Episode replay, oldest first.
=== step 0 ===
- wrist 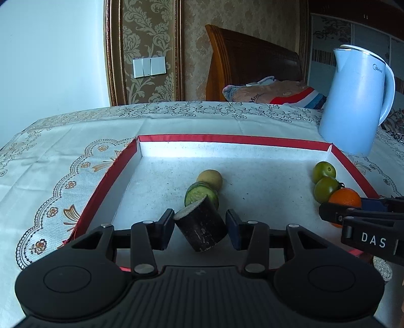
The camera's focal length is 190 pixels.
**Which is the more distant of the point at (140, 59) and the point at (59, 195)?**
the point at (140, 59)

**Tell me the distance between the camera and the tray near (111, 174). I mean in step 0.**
19.5 cm

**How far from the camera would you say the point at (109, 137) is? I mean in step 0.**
34.4 cm

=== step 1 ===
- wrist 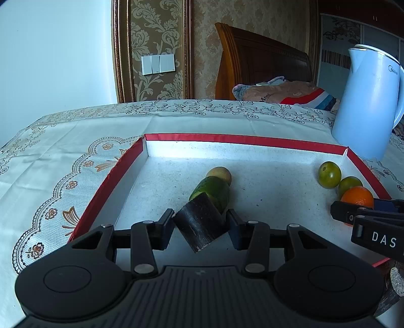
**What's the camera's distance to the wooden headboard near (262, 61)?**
119.4 cm

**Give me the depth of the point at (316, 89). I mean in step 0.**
279.2 cm

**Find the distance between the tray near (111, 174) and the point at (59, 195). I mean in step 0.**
9.4 cm

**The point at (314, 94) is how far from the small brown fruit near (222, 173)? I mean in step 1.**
160.5 cm

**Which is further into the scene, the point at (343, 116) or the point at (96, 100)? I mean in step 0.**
the point at (96, 100)

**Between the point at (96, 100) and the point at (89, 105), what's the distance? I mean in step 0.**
4.1 cm

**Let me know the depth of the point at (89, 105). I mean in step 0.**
70.5 cm

